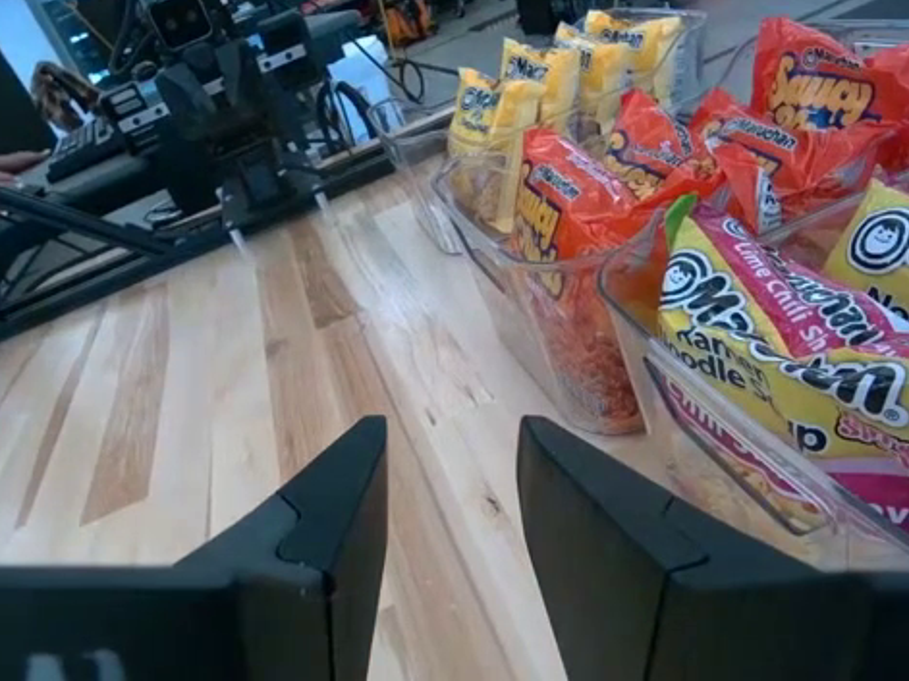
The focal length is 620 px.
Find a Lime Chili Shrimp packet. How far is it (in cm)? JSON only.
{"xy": [879, 398], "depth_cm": 14.2}
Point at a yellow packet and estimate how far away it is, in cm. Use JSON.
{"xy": [496, 103], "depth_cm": 51.4}
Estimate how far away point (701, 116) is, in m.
0.390
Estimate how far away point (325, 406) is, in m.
0.397
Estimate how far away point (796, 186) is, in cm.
31.6
